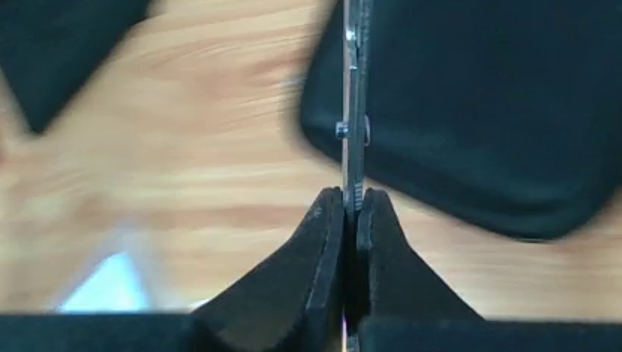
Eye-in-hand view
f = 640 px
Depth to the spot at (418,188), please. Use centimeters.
roughly 29.5 centimeters
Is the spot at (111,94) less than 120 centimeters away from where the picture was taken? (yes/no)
yes
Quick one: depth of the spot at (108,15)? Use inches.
roughly 19.2 inches
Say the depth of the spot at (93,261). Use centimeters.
roughly 48.3 centimeters
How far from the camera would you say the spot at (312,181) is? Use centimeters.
roughly 39.6 centimeters
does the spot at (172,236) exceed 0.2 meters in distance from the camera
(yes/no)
yes
